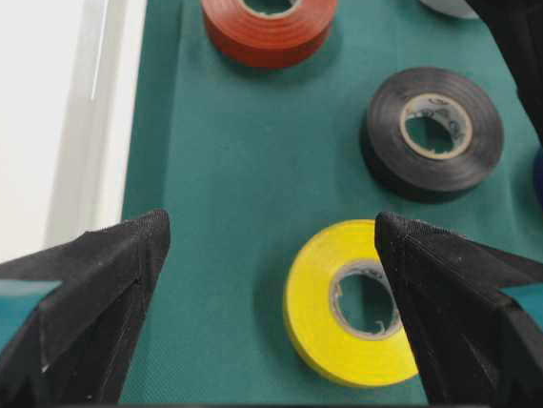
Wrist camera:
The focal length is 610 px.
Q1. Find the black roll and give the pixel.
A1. (431, 132)

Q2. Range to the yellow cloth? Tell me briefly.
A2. I can't find the yellow cloth in this picture.

